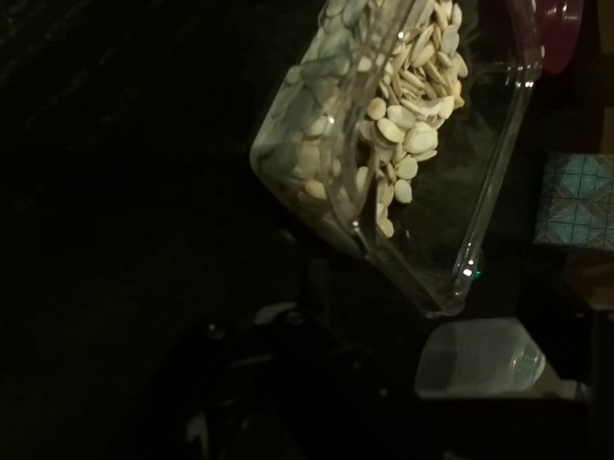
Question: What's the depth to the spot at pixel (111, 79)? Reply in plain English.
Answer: The spot at pixel (111, 79) sits 0.168 meters from the camera.

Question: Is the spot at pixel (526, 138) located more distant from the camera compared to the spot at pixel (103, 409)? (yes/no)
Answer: Yes.

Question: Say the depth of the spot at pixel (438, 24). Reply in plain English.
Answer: The spot at pixel (438, 24) appears at a camera distance of 0.253 meters.

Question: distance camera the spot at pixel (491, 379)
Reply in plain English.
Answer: The spot at pixel (491, 379) has a depth from the camera of 0.305 meters.

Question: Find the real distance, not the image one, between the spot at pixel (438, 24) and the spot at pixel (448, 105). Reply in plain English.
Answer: Straight-line distance, the spot at pixel (438, 24) to the spot at pixel (448, 105): 0.046 meters.

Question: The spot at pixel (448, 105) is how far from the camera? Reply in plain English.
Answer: The range from the camera to the spot at pixel (448, 105) is 0.278 meters.

